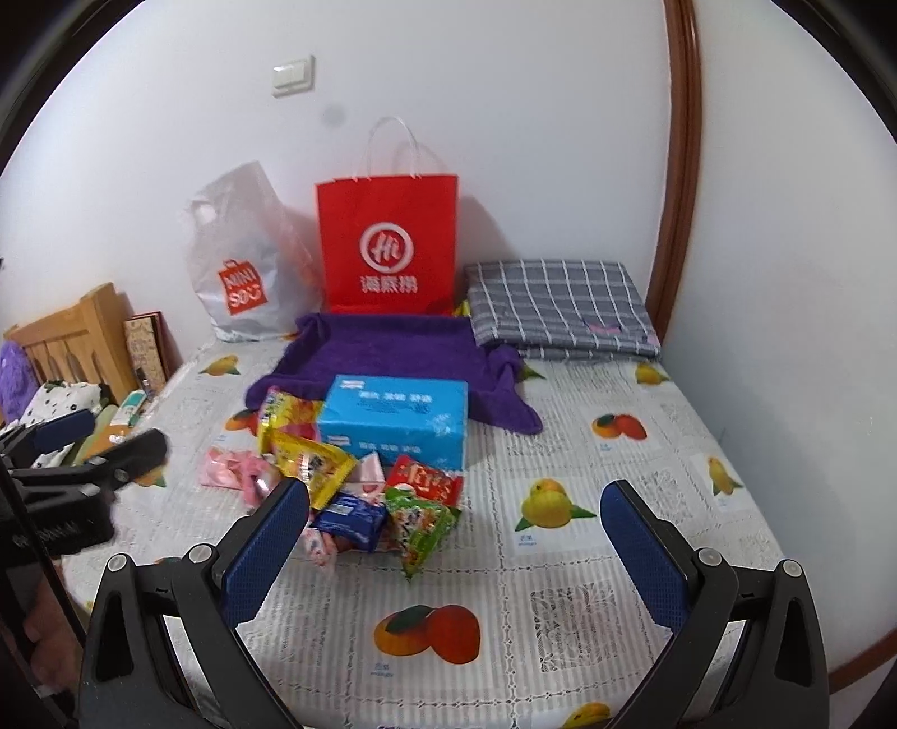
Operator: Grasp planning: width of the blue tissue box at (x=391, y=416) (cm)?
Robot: 9.6 centimeters
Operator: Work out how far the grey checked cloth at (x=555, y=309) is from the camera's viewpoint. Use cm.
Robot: 58.5 centimeters
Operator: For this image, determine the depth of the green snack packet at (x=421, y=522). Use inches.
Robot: 9.7 inches
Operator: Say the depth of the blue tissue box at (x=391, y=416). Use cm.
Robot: 34.4 centimeters
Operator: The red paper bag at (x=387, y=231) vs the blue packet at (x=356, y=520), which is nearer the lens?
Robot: The blue packet
